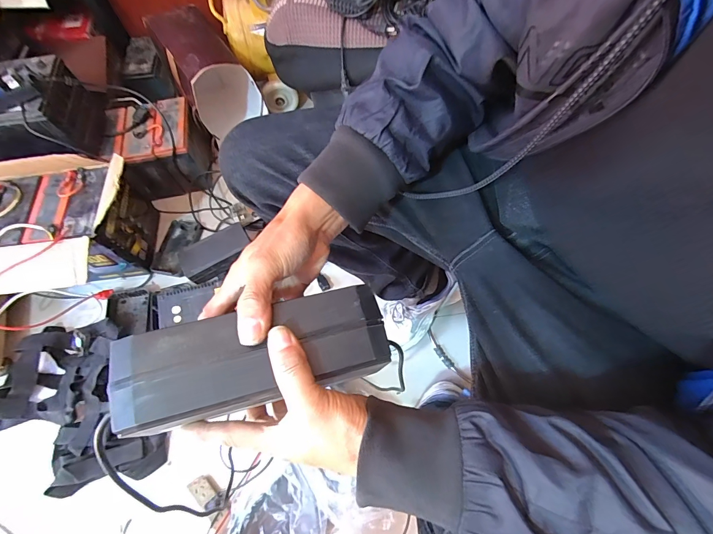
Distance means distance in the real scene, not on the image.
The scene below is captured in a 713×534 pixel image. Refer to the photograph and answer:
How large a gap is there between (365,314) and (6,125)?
0.855 meters

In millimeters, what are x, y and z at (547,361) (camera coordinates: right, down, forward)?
(175, 87, 318)

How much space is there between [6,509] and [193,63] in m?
0.997

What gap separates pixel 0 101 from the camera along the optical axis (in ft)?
2.137

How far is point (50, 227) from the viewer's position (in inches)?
27.67

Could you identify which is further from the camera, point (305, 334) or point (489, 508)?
point (305, 334)

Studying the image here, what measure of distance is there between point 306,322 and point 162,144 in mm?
781

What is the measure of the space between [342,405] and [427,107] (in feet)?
0.873

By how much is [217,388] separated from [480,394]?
241 mm

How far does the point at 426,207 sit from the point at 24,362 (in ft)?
2.979

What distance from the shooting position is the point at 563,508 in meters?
0.211

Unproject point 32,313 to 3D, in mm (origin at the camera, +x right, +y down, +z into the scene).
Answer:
(-773, 113, 830)

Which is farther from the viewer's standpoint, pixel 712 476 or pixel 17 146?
pixel 17 146

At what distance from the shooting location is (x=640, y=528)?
0.646ft

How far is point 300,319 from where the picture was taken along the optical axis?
0.937ft

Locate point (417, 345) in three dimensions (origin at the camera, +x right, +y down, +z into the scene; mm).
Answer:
(139, 178, 786)

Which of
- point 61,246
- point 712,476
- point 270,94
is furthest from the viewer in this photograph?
point 270,94

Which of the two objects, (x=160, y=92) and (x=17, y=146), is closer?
(x=17, y=146)

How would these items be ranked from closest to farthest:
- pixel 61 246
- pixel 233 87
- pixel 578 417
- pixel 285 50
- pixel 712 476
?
pixel 712 476, pixel 578 417, pixel 61 246, pixel 285 50, pixel 233 87

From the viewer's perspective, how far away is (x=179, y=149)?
82.9 centimetres

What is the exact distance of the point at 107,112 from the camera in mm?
882

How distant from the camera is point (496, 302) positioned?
352 millimetres

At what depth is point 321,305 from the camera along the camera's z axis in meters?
0.294
